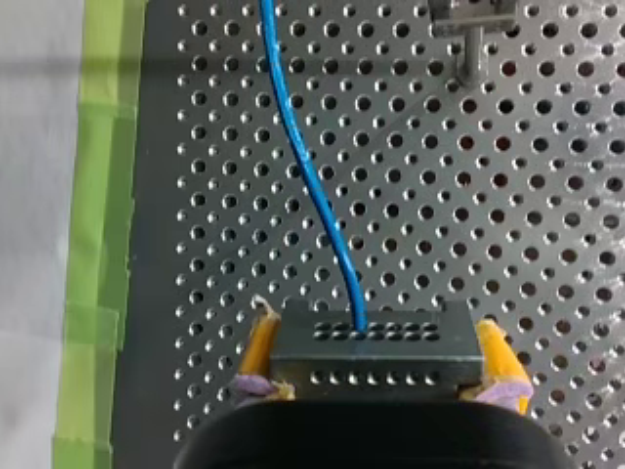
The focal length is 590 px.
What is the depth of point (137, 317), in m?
0.37
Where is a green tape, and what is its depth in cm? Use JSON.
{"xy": [112, 24], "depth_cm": 35.3}
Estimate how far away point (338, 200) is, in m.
0.34
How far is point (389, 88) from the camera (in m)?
0.33
